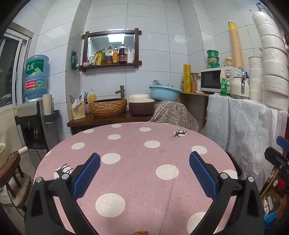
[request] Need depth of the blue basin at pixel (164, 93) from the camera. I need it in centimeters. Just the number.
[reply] 104.1
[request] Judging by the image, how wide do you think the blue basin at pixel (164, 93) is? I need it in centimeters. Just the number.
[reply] 14.2
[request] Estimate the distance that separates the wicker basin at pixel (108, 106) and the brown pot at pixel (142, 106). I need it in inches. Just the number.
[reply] 11.5
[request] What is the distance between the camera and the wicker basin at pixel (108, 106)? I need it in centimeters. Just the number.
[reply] 91.5
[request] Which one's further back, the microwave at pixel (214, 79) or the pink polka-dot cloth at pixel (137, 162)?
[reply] microwave
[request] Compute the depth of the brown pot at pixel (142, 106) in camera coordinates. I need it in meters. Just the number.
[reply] 0.919
